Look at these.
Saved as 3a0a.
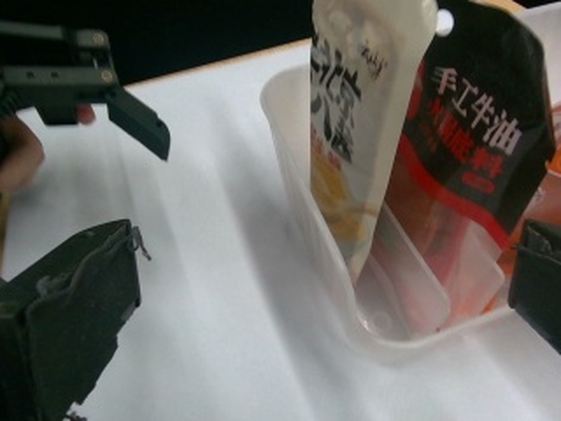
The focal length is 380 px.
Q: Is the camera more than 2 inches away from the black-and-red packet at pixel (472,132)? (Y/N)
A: Y
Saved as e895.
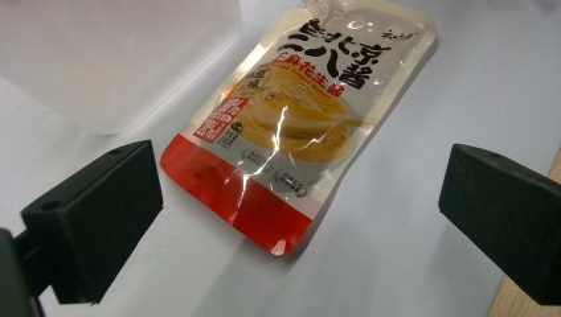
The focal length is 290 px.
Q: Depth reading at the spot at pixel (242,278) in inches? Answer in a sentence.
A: The depth of the spot at pixel (242,278) is 5.0 inches.
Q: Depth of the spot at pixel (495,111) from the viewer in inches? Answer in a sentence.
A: The spot at pixel (495,111) appears at a camera distance of 5.6 inches.
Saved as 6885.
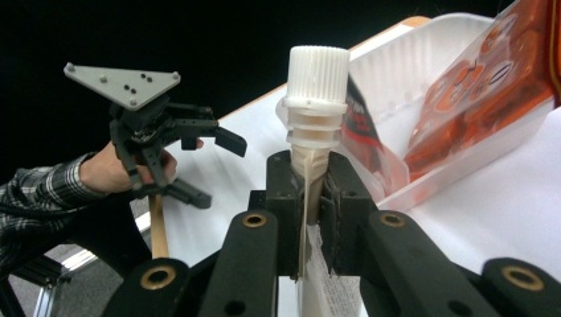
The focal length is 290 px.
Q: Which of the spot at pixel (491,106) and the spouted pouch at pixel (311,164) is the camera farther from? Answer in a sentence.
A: Ranking the spot at pixel (491,106) and the spouted pouch at pixel (311,164) by depth, the farther comes out as the spot at pixel (491,106).
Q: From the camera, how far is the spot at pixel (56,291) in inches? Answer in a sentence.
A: The spot at pixel (56,291) lies at roughly 49.2 inches from the camera.
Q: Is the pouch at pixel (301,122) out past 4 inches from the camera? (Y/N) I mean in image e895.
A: Y
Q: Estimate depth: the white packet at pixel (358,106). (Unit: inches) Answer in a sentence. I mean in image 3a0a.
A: Looking through the camera, the white packet at pixel (358,106) is about 4.9 inches away.
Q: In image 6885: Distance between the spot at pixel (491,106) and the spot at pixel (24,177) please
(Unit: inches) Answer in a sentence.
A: The spot at pixel (24,177) lies at a distance from the spot at pixel (491,106) of about 19.4 inches.
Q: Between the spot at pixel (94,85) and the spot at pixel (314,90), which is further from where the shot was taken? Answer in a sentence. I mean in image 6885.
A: Depth comparison of the spot at pixel (314,90) and the spot at pixel (94,85): the farther is the spot at pixel (94,85).
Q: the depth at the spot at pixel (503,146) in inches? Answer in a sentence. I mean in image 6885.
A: The photo places the spot at pixel (503,146) at a depth of 10.4 inches.
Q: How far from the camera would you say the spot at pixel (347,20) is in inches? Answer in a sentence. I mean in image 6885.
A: The spot at pixel (347,20) is at a depth of 50.8 inches.
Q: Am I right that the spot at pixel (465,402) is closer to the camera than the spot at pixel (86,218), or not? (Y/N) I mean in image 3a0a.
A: Y
